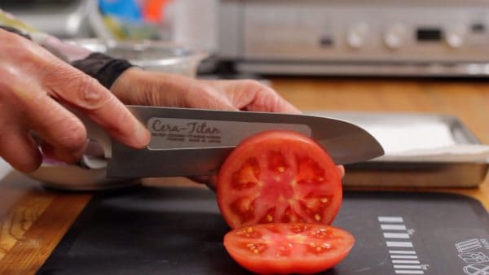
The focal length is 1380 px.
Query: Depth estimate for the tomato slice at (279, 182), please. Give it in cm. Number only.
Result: 88.5
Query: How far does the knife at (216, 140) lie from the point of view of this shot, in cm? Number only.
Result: 91.3
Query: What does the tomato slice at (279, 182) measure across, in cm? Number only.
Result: 7.8
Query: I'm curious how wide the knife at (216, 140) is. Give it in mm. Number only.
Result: 41
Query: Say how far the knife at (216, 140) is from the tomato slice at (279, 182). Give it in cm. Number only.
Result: 5.6
